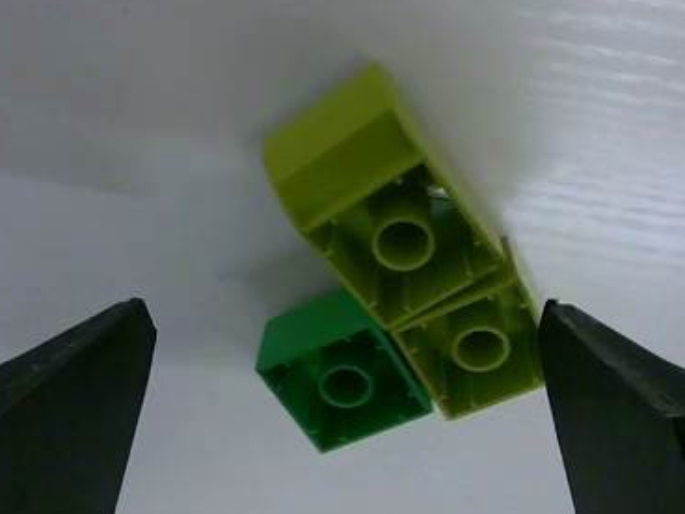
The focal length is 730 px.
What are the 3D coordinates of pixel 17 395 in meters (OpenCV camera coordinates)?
(-0.043, 0.018, 0.099)

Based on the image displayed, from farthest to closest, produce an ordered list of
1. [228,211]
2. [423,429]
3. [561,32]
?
1. [423,429]
2. [228,211]
3. [561,32]

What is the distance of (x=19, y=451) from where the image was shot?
0.323ft

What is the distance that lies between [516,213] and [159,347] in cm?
10.0

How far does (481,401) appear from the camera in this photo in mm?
175

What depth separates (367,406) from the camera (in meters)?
0.182

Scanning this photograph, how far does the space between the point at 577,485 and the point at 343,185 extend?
0.071 meters

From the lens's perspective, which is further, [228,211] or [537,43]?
[228,211]

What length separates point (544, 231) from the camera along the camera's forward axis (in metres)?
0.174

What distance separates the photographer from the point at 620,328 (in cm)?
18.8

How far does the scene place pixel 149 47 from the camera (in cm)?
15.5

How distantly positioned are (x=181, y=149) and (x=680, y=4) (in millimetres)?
112

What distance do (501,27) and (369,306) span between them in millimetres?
65

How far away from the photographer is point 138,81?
159 mm

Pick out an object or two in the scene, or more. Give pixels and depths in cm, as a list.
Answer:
- small dark green lego [341, 373]: 18.2 cm
- lime-yellow lego [395, 228]: 15.9 cm

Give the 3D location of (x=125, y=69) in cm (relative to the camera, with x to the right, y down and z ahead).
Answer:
(-4.7, -4.1, 15.8)

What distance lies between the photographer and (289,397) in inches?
7.00

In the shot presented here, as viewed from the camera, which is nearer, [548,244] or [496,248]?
[496,248]
